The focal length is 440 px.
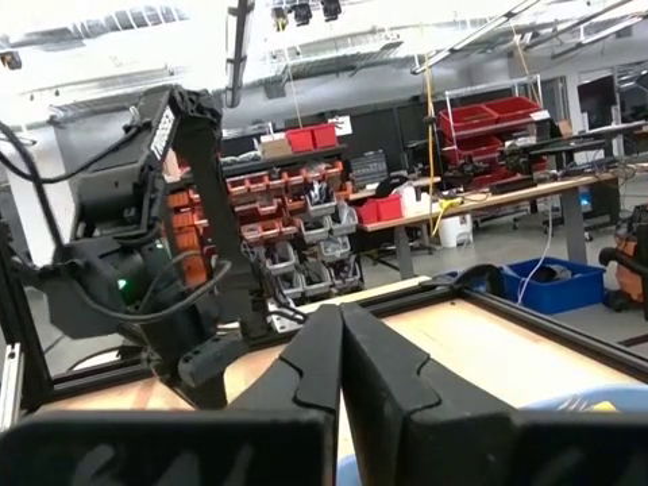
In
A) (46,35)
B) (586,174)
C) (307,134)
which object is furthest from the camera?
(46,35)

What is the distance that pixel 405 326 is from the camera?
2.292 ft

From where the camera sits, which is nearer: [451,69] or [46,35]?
[46,35]

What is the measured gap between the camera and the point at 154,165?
0.406 metres

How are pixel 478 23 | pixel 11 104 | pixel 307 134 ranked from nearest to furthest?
pixel 307 134
pixel 11 104
pixel 478 23

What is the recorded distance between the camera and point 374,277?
128.83 inches

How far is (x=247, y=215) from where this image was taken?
216.4cm

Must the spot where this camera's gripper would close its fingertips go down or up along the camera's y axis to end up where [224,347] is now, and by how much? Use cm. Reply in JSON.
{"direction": "down", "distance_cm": 7.3}

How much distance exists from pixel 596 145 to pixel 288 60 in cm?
285.4

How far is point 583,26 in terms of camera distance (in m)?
4.904

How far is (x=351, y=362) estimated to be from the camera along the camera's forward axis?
0.278 feet

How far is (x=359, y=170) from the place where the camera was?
3.558 metres

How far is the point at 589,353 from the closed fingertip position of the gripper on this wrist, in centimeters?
51.7

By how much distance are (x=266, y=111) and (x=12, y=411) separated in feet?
14.228

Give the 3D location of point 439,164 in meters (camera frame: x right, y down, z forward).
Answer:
(0.911, -0.629, 3.558)

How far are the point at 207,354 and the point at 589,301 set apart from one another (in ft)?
8.796

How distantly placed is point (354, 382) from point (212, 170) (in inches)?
22.64

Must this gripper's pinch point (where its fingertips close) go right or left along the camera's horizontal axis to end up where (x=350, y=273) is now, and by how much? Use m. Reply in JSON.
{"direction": "right", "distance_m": 0.129}

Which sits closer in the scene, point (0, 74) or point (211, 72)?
point (0, 74)

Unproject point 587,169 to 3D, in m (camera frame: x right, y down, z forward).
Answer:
(1.695, -0.475, 2.933)

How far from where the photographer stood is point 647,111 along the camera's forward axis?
13.955 ft

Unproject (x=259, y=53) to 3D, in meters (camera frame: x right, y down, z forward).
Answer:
(-0.646, -1.897, 4.338)

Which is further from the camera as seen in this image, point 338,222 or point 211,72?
point 211,72

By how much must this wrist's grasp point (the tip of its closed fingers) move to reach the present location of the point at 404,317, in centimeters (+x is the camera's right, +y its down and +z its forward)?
(12.8, 10.4, 62.2)

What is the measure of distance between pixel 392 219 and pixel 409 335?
1.697m

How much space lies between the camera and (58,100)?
166.67 inches

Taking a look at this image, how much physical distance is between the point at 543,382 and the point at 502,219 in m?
4.043
